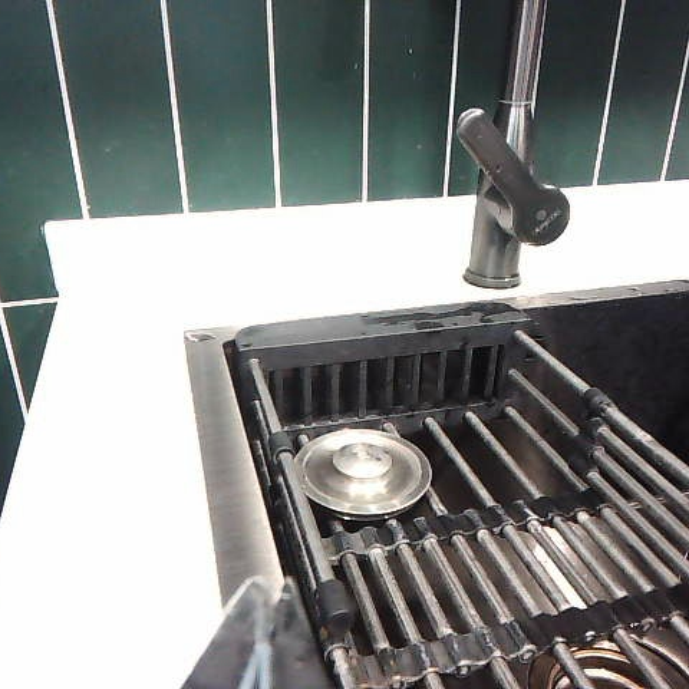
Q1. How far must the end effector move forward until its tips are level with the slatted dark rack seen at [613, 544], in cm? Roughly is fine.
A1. About 20 cm

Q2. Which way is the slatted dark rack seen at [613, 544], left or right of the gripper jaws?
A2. Right

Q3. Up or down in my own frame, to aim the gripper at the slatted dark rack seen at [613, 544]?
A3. Down

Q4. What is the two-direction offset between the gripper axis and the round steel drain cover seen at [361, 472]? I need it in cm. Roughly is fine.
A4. Right by 2 cm and down by 18 cm

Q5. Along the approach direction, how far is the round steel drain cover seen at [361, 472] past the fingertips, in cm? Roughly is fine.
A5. About 24 cm

